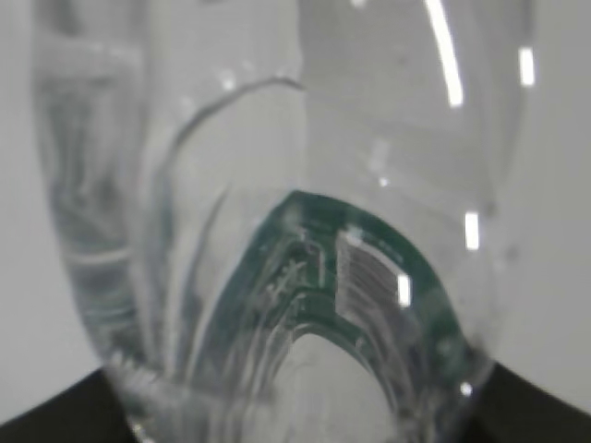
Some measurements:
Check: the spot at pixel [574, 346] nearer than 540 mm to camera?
Yes
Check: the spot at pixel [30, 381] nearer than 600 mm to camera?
Yes
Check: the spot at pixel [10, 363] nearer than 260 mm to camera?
No
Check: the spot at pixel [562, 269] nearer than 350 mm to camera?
Yes
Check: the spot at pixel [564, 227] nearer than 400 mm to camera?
Yes
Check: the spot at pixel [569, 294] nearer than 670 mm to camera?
Yes
